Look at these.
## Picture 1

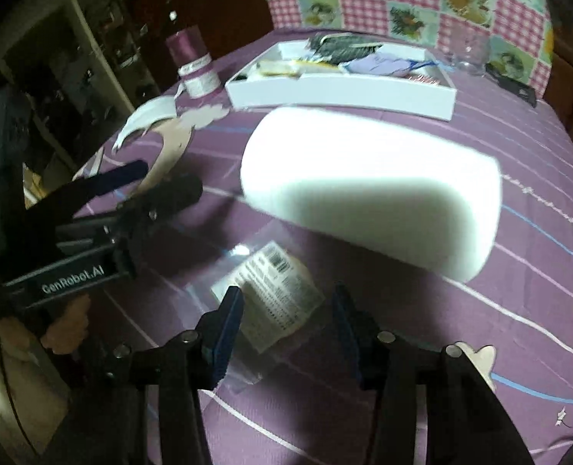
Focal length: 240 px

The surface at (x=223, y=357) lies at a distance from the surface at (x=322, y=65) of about 28.8 cm.
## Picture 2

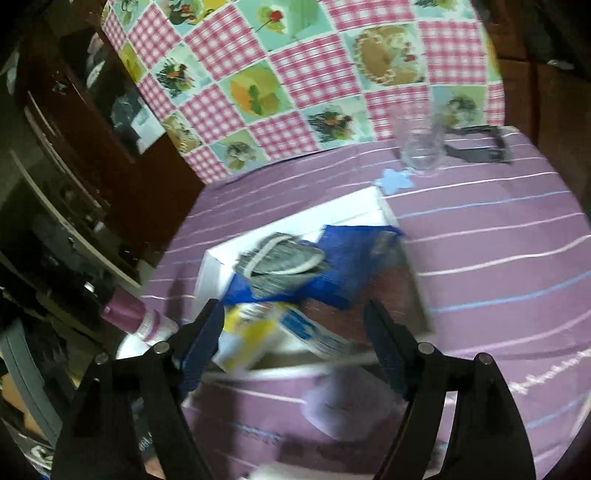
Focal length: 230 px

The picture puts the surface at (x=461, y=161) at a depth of 26.7 cm.
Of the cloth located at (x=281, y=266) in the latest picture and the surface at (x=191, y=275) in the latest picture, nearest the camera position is the cloth located at (x=281, y=266) in the latest picture.
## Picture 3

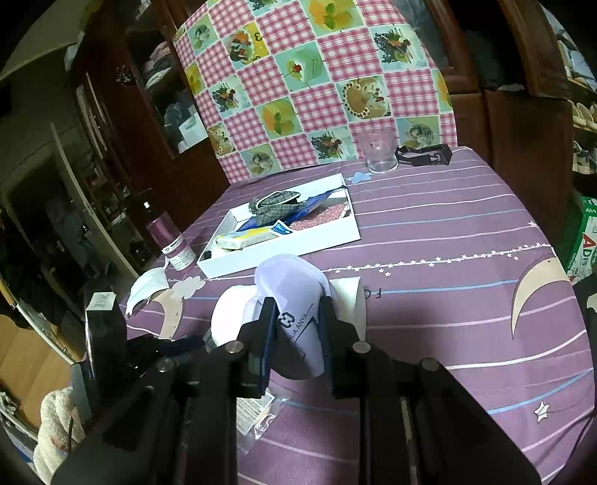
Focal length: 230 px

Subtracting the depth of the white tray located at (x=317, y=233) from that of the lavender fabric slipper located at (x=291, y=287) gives -19.8 cm.
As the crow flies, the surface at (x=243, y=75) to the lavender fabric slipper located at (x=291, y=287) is 64.6 cm.
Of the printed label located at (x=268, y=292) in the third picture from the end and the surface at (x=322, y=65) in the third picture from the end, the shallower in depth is the printed label located at (x=268, y=292) in the third picture from the end.
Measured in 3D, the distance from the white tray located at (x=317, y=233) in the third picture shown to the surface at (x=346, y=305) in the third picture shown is 16.8 cm.
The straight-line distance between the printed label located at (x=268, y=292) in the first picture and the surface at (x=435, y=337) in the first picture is 10.2 cm.
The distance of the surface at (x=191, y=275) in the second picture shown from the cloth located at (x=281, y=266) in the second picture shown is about 25.8 cm.
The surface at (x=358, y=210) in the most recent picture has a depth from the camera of 38.6 cm.
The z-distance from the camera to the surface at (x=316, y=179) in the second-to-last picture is 40.8 cm.
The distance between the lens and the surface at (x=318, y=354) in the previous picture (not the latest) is 18.2 cm.
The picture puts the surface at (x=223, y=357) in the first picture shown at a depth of 7.8 cm.
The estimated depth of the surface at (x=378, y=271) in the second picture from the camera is 18.7 cm.
